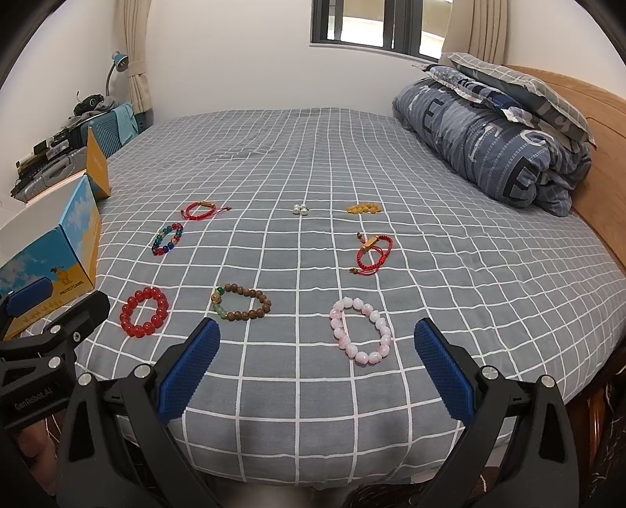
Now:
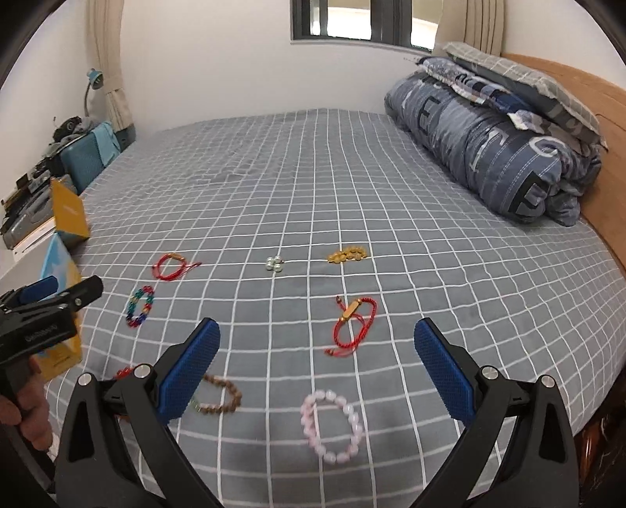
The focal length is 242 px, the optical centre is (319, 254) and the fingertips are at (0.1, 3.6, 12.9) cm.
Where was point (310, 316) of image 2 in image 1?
[334, 245]
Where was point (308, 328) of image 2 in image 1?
[333, 253]
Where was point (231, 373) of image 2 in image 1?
[261, 286]
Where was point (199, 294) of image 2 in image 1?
[230, 228]
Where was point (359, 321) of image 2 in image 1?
[377, 251]
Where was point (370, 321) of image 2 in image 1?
[387, 252]
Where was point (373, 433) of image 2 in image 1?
[400, 339]
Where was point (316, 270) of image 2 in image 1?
[338, 216]
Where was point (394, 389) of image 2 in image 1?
[414, 303]
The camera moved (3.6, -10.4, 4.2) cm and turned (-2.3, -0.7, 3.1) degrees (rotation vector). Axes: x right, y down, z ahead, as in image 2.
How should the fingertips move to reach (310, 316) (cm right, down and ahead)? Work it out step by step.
Same point in image 1: (334, 245)
Lens distortion: small
With the camera's turn undone = (334, 245) rotated by (2.3, 0.7, -3.1) degrees = (336, 234)
Disparity in y = 234 - 316 = -82 px
Pixels from centre = 234 - 254 = -20 px
Depth = (focal length * move down - pixels from centre * move ahead) / disparity = (242 * (-10.4) - (-20) * 4.2) / (-82) = (-2516.8 - (-84)) / (-82) = -2432.8 / (-82) = 29.7 cm
Right of the camera: about -1.2 cm
Down from the camera: about 7.8 cm
Offset = (right, down, depth) - fingertips = (-1.2, 7.8, 29.7) - (0.1, 3.6, 12.9) = (-1.3, 4.2, 16.8) cm
If I closed now, would that point be between the fingertips? no
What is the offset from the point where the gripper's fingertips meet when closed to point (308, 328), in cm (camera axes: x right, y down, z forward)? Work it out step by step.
Same point in image 1: (333, 253)
Lens distortion: small
With the camera's turn undone = (333, 253) rotated by (2.3, 0.7, -3.1) degrees = (336, 242)
Disparity in y = 242 - 328 = -86 px
Pixels from centre = 242 - 254 = -12 px
Depth = (focal length * move down - pixels from centre * move ahead) / disparity = (242 * (-10.4) - (-12) * 4.2) / (-86) = (-2516.8 - (-50.4)) / (-86) = -2466.4 / (-86) = 28.7 cm
Right of the camera: about -1.4 cm
Down from the camera: about 9.1 cm
Offset = (right, down, depth) - fingertips = (-1.4, 9.1, 28.7) - (0.1, 3.6, 12.9) = (-1.5, 5.5, 15.8) cm
If I closed now, would that point be between the fingertips? no
